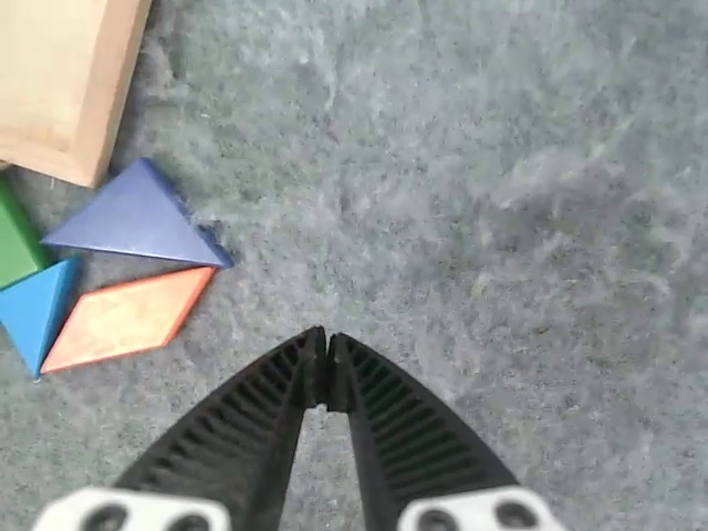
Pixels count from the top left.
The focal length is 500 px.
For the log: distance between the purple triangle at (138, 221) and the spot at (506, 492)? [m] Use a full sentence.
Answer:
The segment joining the purple triangle at (138, 221) and the spot at (506, 492) has a length of 0.152 meters.
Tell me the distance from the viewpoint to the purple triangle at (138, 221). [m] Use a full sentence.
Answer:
Looking through the camera, the purple triangle at (138, 221) is about 0.181 meters away.
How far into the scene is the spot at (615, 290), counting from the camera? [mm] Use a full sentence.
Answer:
The spot at (615, 290) lies at roughly 201 millimeters from the camera.
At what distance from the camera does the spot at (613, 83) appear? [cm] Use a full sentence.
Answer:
The depth of the spot at (613, 83) is 18.6 centimeters.
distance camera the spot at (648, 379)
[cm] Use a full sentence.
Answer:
The camera sees the spot at (648, 379) at a depth of 20.9 centimeters.
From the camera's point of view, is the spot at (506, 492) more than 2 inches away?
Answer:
Yes
